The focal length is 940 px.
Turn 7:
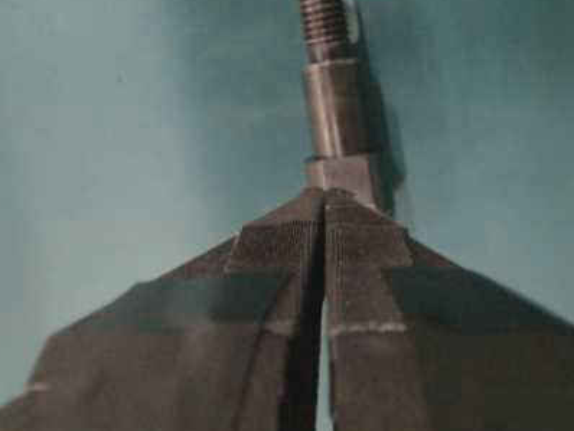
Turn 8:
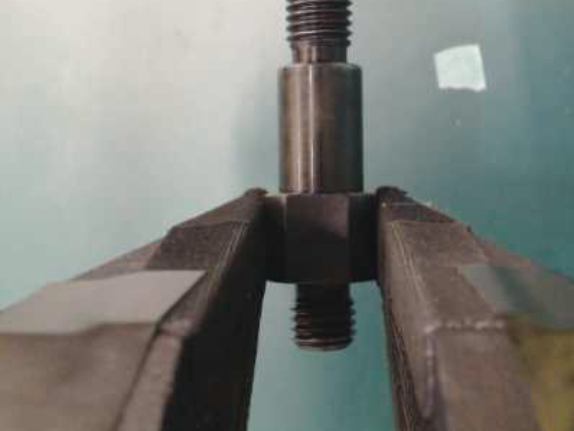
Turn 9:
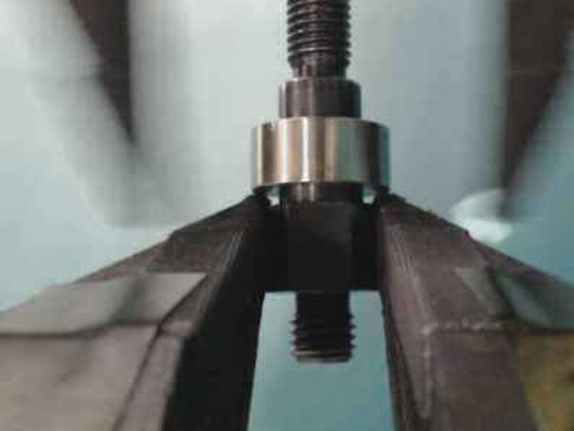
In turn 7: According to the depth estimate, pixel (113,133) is 24.8 cm from the camera.
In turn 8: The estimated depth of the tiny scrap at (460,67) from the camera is 25.0 cm.
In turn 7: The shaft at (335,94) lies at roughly 22.5 cm from the camera.
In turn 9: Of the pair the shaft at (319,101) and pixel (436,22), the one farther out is pixel (436,22).
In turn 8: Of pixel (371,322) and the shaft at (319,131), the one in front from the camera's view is the shaft at (319,131).
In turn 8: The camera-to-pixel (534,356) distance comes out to 7.4 cm.
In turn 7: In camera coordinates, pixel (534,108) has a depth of 23.7 cm.
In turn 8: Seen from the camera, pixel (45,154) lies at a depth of 26.5 cm.
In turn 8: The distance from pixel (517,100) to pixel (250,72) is 7.4 cm.
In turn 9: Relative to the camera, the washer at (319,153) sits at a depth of 15.1 cm.
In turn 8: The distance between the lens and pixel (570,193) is 23.2 cm.
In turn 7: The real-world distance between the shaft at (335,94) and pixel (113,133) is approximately 6.2 cm.
